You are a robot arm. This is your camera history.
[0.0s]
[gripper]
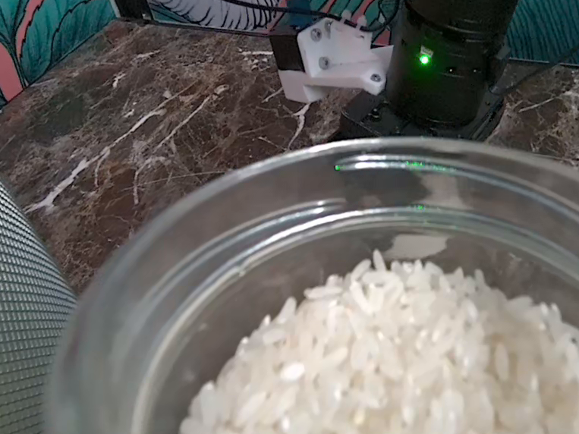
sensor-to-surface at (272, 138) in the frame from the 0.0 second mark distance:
50 cm
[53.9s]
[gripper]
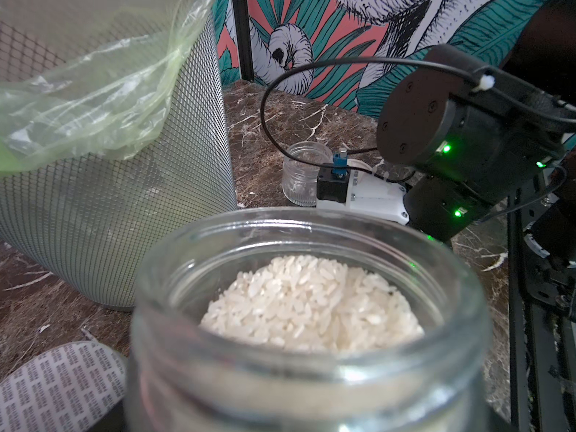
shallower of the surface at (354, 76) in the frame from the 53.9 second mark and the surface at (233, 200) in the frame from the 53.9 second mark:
the surface at (233, 200) in the frame from the 53.9 second mark
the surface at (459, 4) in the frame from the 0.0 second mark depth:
21 cm
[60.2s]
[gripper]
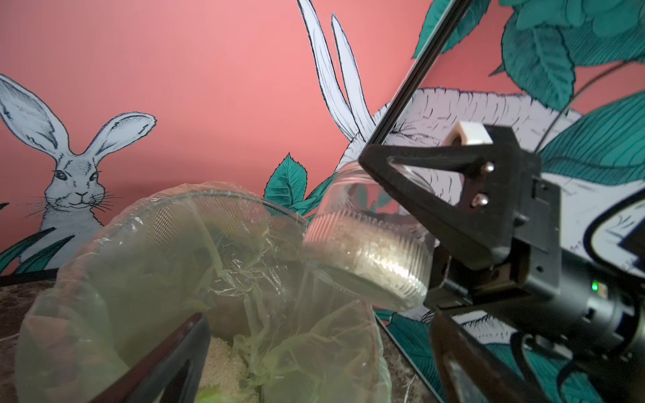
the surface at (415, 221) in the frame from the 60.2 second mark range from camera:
13 cm
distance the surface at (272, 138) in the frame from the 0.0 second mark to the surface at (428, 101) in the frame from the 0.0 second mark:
26 cm
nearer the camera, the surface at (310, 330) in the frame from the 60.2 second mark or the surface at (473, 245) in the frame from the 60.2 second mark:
the surface at (473, 245) in the frame from the 60.2 second mark
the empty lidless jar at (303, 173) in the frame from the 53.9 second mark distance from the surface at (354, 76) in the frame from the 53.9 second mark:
42 cm
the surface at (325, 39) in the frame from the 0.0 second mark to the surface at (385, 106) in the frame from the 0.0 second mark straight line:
6 cm
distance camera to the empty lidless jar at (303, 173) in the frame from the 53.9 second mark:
36 cm
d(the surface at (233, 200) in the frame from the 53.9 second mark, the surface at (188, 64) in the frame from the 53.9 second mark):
16 cm
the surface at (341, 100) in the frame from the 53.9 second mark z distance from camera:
69 cm
